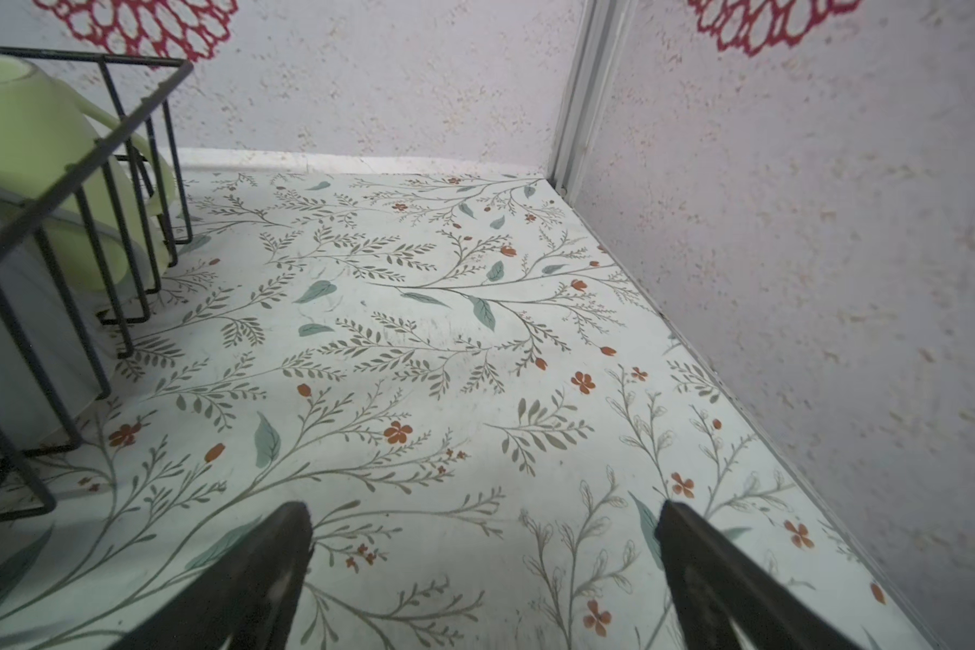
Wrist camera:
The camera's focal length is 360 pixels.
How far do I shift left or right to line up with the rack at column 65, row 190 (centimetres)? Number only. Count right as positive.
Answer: -15.0
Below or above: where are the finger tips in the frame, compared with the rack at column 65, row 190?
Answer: below
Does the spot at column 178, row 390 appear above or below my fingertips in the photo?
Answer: above
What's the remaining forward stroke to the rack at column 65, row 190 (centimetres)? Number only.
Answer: 7.6
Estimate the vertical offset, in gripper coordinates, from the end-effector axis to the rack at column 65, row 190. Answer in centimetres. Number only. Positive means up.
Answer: 6.7
